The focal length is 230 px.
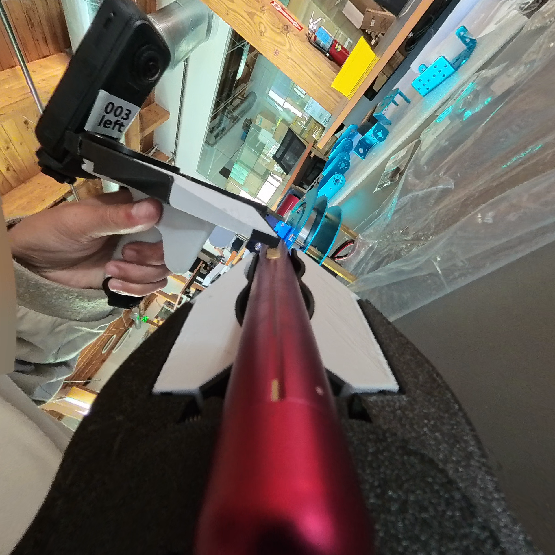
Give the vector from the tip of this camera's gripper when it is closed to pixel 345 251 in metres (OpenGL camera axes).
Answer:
(0.078, 0.014, -0.112)

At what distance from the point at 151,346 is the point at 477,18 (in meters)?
0.438

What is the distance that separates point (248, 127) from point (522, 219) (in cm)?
582.4

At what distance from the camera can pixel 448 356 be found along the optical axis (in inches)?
4.34

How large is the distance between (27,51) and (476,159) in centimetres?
390.9

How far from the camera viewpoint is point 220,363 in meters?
0.070

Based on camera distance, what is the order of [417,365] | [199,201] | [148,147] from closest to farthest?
1. [417,365]
2. [199,201]
3. [148,147]

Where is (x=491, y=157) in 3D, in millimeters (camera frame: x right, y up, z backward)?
(140, 79, -152)

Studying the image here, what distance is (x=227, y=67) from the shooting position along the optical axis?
4.048 meters

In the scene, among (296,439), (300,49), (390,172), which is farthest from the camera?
(300,49)

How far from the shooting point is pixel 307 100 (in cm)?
367.9

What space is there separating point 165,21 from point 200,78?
164.2 centimetres

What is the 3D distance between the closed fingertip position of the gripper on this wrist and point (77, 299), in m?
0.181

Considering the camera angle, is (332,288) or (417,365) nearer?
(417,365)

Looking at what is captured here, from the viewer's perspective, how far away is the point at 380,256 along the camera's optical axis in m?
0.200

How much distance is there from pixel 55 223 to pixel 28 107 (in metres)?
3.423

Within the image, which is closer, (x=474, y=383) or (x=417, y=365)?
(x=417, y=365)

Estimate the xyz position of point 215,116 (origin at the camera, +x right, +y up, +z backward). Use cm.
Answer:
(-124.0, 321.0, -465.5)

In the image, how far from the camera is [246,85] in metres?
4.543

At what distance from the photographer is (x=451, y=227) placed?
0.150 meters

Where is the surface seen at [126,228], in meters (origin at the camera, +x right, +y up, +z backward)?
(-0.101, 0.033, -0.155)

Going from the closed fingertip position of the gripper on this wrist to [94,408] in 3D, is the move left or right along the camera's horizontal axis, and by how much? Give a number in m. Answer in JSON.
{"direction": "left", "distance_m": 0.045}

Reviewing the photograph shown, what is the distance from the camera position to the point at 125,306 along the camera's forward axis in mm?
210

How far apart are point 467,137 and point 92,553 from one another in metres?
0.278

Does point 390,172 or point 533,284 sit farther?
point 390,172

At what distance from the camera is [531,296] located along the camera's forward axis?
0.311ft

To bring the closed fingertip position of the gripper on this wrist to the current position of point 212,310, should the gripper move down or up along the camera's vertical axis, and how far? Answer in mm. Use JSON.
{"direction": "down", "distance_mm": 28}
